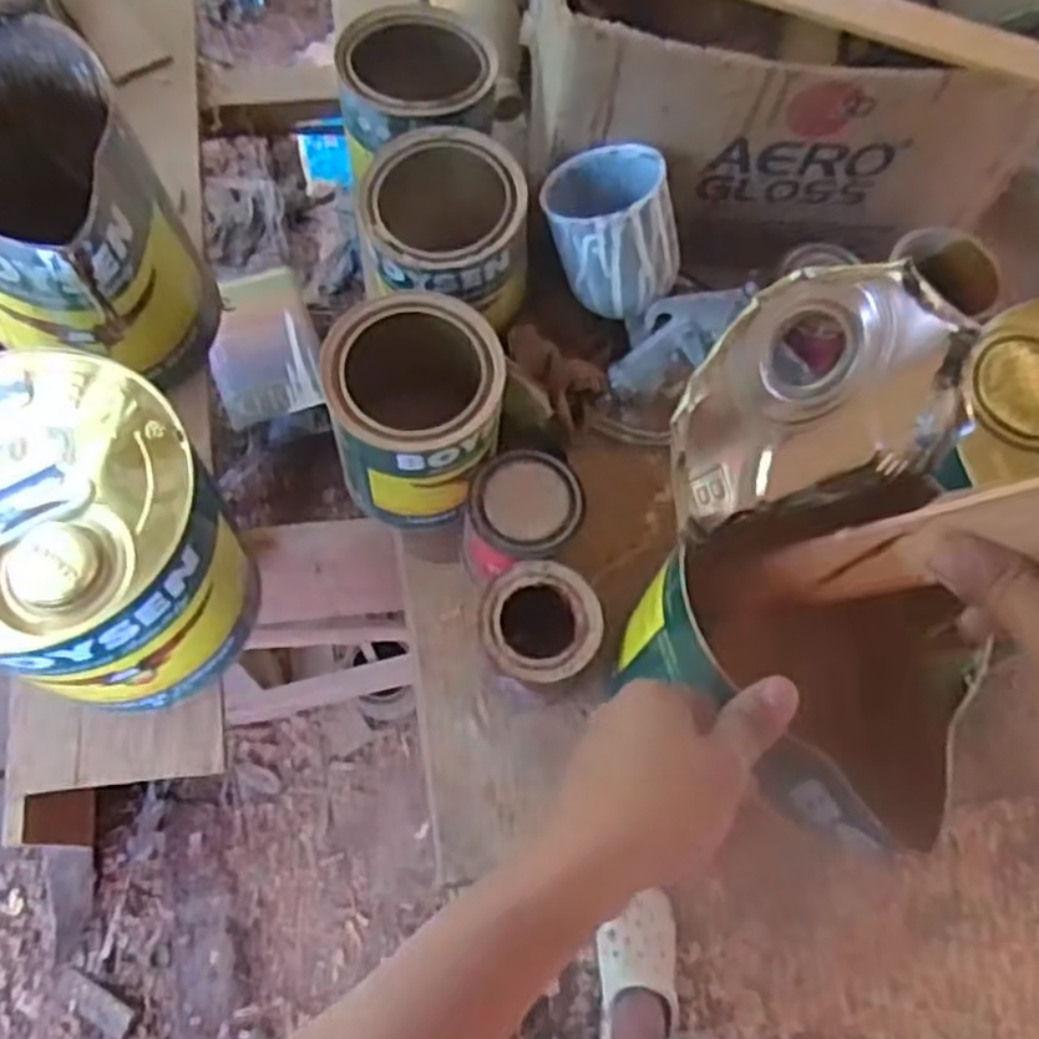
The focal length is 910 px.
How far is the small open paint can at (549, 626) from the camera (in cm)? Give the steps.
Edge pixels: (541, 560), (541, 692)
Actual span ~ 8.3 cm
Span in pixels = 692 - 560 = 132 px
Distance = focal length * actual span / span in pixels = 910 * 8.3 / 132 = 57.2 cm
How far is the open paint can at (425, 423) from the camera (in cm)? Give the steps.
Edge pixels: (413, 291), (413, 527)
Actual span ~ 15.1 cm
Span in pixels = 527 - 291 = 236 px
Distance = focal length * actual span / span in pixels = 910 * 15.1 / 236 = 58.2 cm
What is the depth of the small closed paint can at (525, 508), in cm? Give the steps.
Edge pixels: (503, 452), (502, 573)
Actual span ~ 8.0 cm
Span in pixels = sqrt((503 - 502)**2 + (573 - 452)**2) = 121 px
Distance = focal length * actual span / span in pixels = 910 * 8.0 / 121 = 60.2 cm
